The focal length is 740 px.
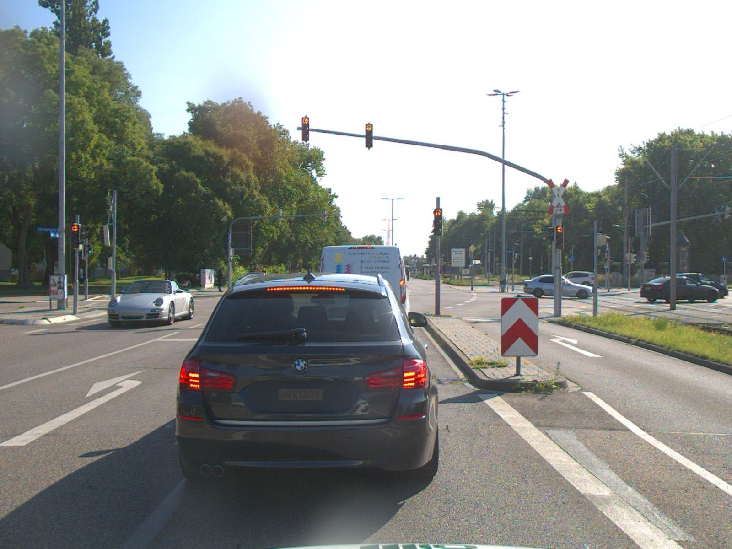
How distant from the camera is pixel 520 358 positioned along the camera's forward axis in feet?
38.8

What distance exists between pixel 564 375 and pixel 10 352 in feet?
36.1

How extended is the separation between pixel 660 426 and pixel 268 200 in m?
59.4

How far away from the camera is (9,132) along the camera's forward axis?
181 ft

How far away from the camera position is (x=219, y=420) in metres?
4.54

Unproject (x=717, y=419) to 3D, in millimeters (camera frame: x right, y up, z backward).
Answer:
(3796, -1491, -7925)

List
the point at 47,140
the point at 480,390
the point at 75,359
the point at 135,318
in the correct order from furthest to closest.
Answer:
the point at 47,140 → the point at 135,318 → the point at 75,359 → the point at 480,390

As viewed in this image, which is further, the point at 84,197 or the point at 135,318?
the point at 84,197

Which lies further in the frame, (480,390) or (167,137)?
(167,137)

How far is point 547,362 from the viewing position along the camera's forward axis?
12.1 metres

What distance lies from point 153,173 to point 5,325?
31.1 metres

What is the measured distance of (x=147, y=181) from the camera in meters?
52.5

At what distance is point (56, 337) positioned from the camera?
18.0 meters

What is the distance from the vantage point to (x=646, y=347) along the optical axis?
1542cm

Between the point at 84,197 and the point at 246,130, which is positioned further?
the point at 246,130

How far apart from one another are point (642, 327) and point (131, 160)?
138 ft

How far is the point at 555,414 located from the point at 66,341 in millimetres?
12783

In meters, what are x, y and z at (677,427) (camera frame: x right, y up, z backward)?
(3.18, -1.48, -7.48)

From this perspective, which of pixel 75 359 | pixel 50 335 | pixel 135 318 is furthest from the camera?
pixel 135 318

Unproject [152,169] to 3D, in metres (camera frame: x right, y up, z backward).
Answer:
(-15.16, 7.14, -52.58)

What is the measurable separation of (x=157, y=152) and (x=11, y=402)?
50.9m

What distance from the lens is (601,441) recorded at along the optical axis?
22.2ft

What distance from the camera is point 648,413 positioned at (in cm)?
812
